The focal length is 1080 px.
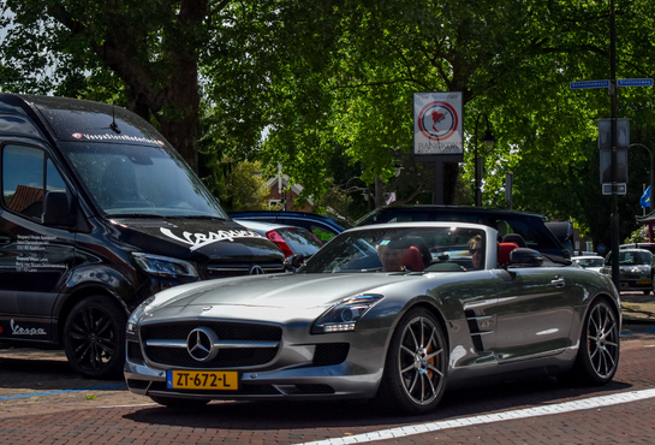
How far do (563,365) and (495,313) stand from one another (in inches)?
46.9

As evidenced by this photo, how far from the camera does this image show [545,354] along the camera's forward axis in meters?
8.67

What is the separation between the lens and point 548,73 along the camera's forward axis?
3202 centimetres

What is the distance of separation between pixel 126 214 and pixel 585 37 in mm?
23411

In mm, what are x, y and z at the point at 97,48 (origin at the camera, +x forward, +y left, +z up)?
(21641, 4619, 3495)

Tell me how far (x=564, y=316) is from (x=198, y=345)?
11.0ft

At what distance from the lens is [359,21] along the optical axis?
25.2m

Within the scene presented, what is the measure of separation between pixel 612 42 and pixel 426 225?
1723 cm

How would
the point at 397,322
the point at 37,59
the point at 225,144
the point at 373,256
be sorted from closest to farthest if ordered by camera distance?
the point at 397,322
the point at 373,256
the point at 37,59
the point at 225,144

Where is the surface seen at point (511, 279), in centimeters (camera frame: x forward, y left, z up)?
(842, -143, -44)

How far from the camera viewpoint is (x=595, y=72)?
1253 inches

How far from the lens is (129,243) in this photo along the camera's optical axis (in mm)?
10061

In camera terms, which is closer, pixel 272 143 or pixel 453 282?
pixel 453 282

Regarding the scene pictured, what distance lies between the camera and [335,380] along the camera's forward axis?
6.84m

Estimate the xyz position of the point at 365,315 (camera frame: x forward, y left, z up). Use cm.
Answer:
(694, -25, -60)

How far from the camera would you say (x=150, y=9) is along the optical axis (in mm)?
19848

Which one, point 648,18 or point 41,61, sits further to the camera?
point 648,18

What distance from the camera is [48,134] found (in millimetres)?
10688

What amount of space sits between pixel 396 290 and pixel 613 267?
16882 millimetres

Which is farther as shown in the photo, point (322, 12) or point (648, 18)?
point (648, 18)

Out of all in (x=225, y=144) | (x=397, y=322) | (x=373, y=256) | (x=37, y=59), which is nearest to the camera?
(x=397, y=322)

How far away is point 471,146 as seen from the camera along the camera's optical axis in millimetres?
40537

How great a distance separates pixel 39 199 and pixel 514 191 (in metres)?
41.1
